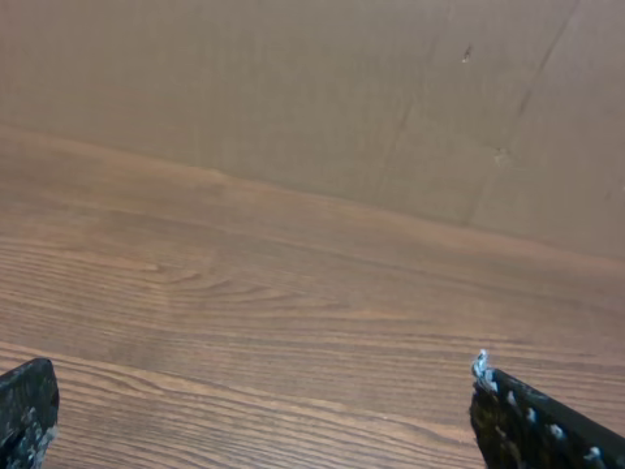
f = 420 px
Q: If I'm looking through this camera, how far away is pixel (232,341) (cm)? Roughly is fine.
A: roughly 33cm
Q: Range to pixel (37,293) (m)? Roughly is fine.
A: roughly 0.32m
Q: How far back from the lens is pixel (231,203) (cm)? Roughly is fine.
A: roughly 53cm
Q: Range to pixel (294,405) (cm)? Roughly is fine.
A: roughly 30cm
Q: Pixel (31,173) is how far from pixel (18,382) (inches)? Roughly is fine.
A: roughly 20in
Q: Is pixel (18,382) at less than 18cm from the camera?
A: yes
